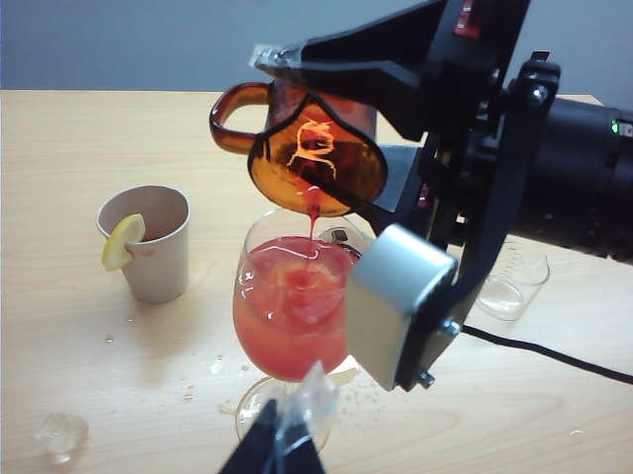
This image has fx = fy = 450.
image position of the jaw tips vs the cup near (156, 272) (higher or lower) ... Lower
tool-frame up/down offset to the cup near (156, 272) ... Down: 13.7cm
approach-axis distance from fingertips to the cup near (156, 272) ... 26.3cm
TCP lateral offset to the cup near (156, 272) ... Left: 14.0cm
